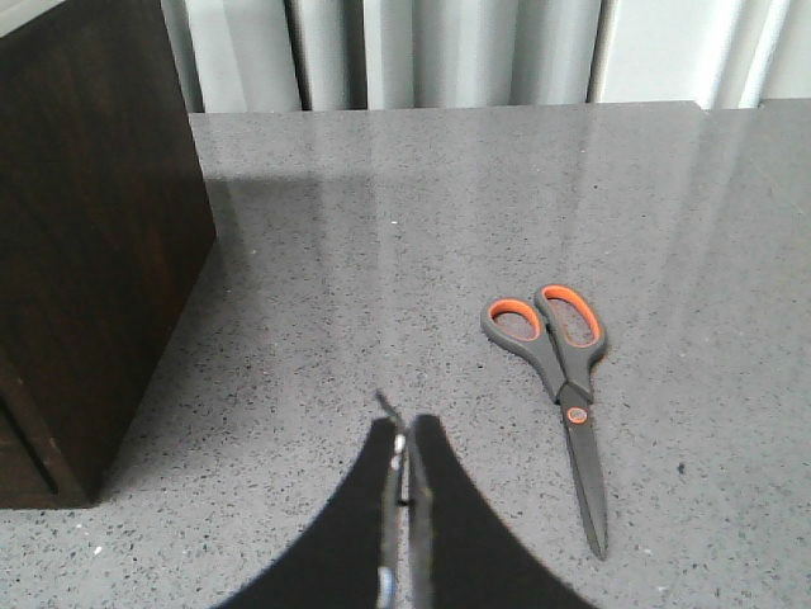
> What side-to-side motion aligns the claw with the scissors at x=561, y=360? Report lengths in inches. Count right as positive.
3.8
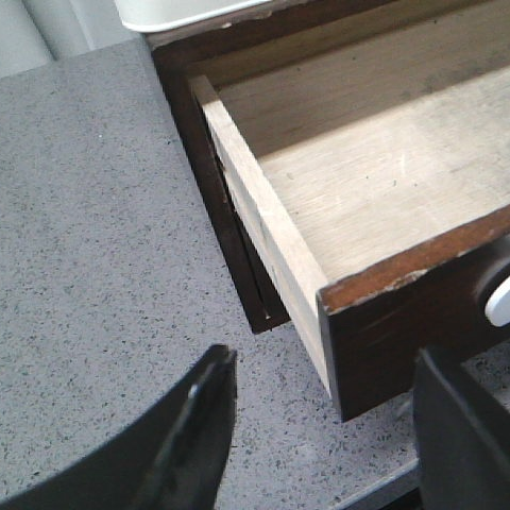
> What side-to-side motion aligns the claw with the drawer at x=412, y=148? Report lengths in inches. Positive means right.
2.0
